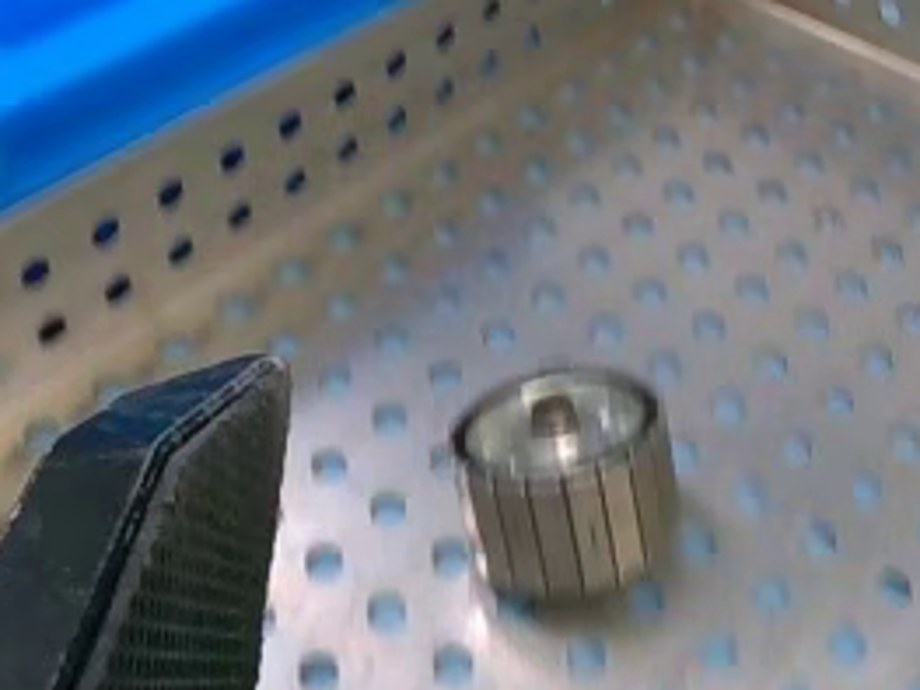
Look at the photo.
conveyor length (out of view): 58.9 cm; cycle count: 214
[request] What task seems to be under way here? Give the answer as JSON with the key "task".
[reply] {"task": "picking up or placing a grooved metal part in a perforated metal tray"}
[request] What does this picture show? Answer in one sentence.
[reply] A dark gripper finger with a ridged inner face is beside a short, grooved metal cylinder standing on a perforated metal tray, with something bright blue behind the tray's edge.
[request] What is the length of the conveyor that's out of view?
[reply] 58.9 cm
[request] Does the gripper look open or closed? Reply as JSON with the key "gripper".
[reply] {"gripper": "open"}
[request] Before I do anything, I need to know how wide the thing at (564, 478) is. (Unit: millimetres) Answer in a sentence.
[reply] The real-world width of the thing at (564, 478) is close to 32 millimeters.
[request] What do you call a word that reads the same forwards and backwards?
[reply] A palindrome
